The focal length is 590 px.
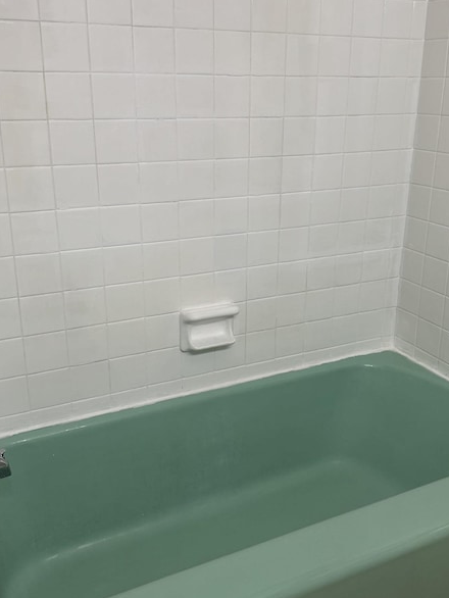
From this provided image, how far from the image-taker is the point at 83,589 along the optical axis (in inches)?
63.5

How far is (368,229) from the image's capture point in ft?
6.49

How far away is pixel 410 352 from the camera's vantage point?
2.09 metres

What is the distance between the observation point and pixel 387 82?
1.83 meters

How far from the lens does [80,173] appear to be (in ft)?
4.98

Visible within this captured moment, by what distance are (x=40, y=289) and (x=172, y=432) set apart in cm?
60

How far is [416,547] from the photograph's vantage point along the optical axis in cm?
129

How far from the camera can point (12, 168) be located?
1446 millimetres

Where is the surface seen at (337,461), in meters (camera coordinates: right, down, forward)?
(0.40, 0.57, 2.09)

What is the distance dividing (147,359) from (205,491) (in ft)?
1.60

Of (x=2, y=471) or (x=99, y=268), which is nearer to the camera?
(x=2, y=471)

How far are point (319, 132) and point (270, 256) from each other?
0.41m

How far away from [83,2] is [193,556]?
1491 millimetres

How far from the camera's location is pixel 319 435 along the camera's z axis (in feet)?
6.79

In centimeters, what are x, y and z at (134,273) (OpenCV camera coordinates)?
(-25, -7, 166)

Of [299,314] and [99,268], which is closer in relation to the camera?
[99,268]

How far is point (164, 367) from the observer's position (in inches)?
70.9

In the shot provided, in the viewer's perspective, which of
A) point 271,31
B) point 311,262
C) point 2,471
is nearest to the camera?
point 2,471

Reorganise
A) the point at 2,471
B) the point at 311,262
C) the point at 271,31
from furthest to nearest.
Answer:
the point at 311,262
the point at 271,31
the point at 2,471

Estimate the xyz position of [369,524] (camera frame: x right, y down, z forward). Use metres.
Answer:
(0.32, 0.50, 1.32)

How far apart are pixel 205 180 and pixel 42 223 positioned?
1.51 feet

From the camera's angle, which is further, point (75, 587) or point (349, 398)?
point (349, 398)

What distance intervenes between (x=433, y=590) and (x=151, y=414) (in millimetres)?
870
